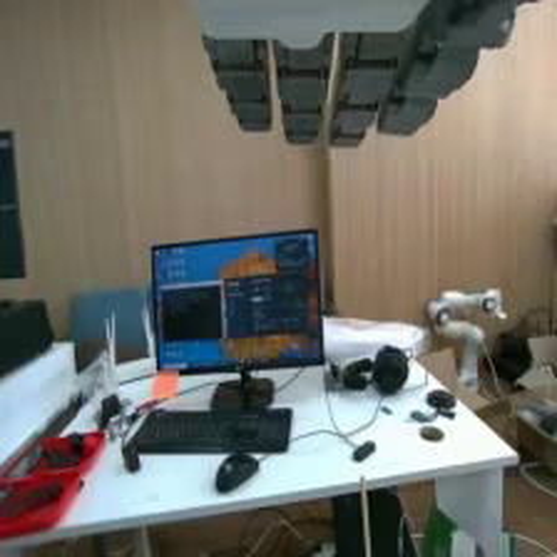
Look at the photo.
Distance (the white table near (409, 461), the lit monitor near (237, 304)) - 58 cm
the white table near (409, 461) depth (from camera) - 78 cm
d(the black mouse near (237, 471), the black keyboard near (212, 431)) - 19 cm
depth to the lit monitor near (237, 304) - 108 cm
